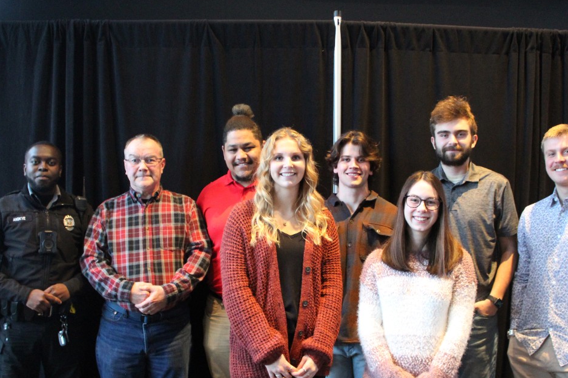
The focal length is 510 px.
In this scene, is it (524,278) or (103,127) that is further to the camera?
(103,127)

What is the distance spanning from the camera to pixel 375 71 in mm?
2968

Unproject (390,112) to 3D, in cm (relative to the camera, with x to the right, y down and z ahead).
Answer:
(61, -44, 297)

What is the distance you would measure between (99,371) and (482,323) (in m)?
1.92

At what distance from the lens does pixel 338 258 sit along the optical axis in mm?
2047

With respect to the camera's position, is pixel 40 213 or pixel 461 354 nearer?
pixel 461 354

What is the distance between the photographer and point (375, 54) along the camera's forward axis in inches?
117

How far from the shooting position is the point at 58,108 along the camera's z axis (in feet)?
9.68

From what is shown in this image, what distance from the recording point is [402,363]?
1877 mm

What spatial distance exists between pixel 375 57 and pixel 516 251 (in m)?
1.32

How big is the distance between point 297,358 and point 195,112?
1.63 m

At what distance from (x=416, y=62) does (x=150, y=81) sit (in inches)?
59.9

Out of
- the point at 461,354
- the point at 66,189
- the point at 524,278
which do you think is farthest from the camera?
the point at 66,189

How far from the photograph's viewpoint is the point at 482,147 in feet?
9.69

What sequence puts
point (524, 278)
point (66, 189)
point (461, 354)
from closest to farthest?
point (461, 354) → point (524, 278) → point (66, 189)

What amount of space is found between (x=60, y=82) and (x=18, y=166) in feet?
1.73

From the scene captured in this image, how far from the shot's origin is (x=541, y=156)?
2976 mm

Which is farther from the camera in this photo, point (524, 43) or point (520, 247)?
point (524, 43)

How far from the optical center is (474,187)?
7.84ft

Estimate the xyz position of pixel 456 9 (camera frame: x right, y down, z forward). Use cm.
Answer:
(107, -111, 322)

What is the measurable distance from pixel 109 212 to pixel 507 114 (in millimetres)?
2252

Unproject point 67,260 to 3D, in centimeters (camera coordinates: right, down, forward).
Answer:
(-106, 36, 256)

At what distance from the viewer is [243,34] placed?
2983mm
